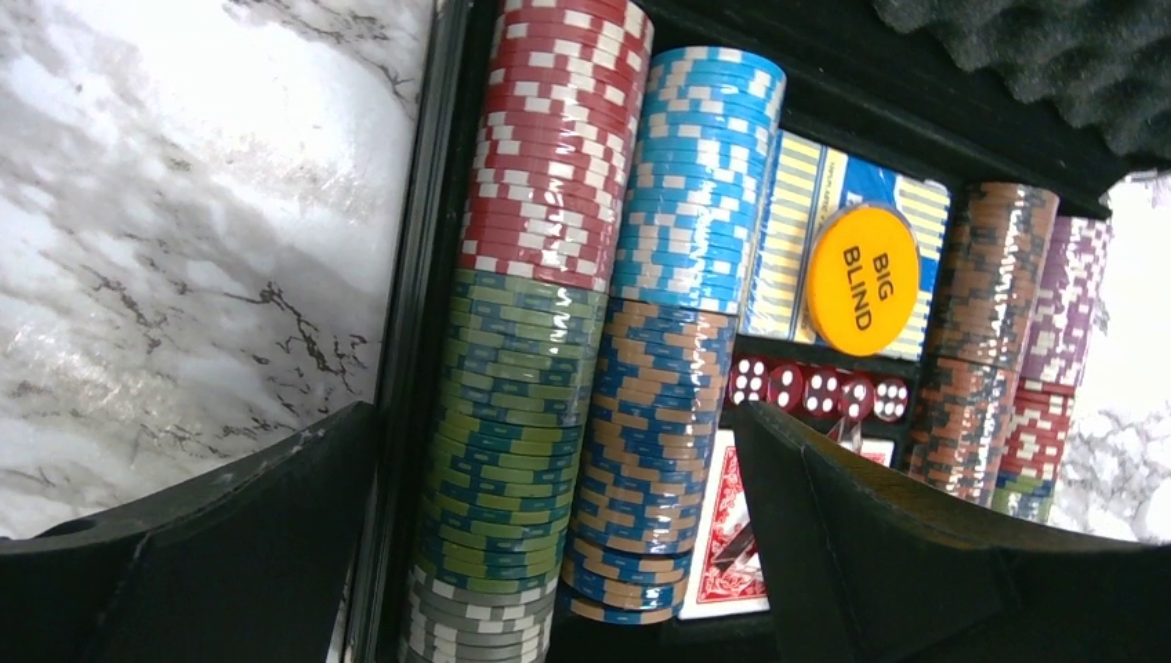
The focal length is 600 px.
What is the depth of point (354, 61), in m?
0.156
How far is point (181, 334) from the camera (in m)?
0.147
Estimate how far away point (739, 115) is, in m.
0.154
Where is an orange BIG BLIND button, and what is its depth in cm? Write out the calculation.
Pixel: (863, 258)
Edge pixels: (850, 354), (875, 206)
Size in the image = sqrt((875 - 850)^2 + (354 - 206)^2) = 150 px
Physical size ≈ 4.9 cm
Depth = focal length * physical size / size in the image = 600 * 4.9 / 150 = 19.6 cm
